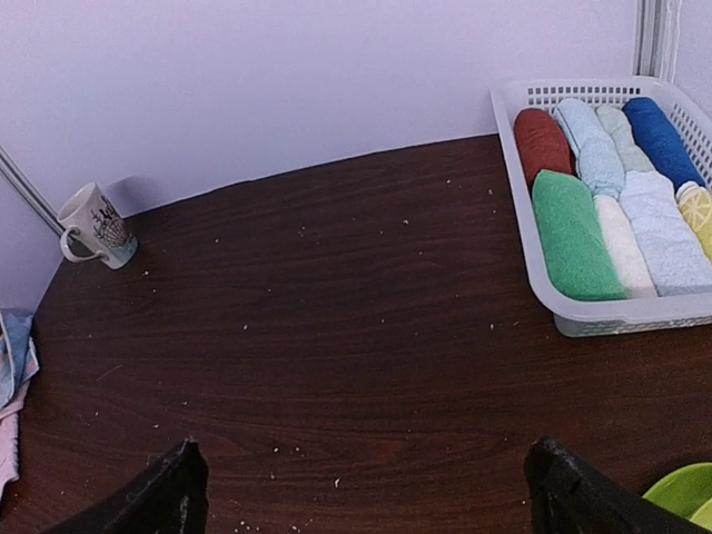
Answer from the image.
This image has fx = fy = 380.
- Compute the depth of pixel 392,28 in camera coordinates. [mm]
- 409mm
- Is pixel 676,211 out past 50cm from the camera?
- No
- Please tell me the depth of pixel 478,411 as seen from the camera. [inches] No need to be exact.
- 11in
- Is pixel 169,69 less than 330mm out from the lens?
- No
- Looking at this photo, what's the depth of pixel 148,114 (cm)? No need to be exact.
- 51cm
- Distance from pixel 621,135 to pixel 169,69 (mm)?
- 608mm
